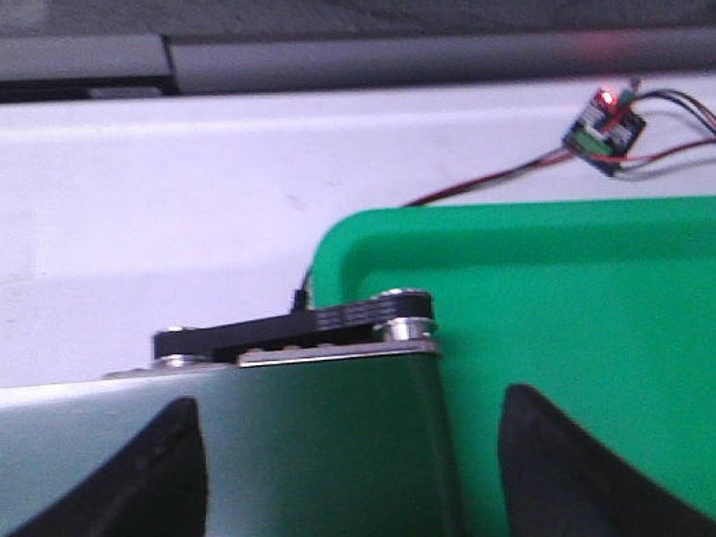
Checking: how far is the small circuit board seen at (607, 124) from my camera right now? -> approximately 15.6 inches
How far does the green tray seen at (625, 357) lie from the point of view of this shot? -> approximately 13.6 inches
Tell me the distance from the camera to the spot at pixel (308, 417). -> approximately 9.8 inches
